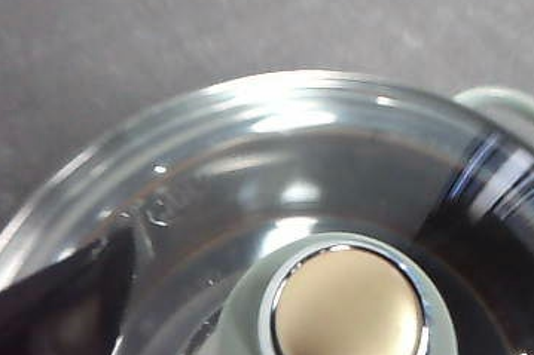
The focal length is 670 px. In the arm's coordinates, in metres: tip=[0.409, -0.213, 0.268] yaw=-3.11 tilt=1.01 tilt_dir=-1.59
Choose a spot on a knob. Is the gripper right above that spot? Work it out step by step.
Knob: at (342, 324)
Spot straight below the gripper: (346, 341)
Gap right in the picture ≈ -0.001 m
Gap up in the picture ≈ 0.005 m
Picture right, in the arm's axes = (cos(yaw), sin(yaw)) = (cos(-3.11), sin(-3.11)) = (-1.000, -0.032)
Picture up, in the arm's axes = (-sin(yaw), cos(yaw)) = (0.032, -1.000)
Move = gap right × picture right + gap up × picture up = -0.001 × (-1.000, -0.032) + 0.005 × (0.032, -1.000) = (0.001, -0.005) m
Goal = tip + move = (0.409, -0.213) + (0.001, -0.005) = (0.410, -0.218) m
Length of the move = √(0.001² + (-0.005)²) = 0.005 m
Lined up (within 0.02 m)? 0.005 < 0.02, so yes
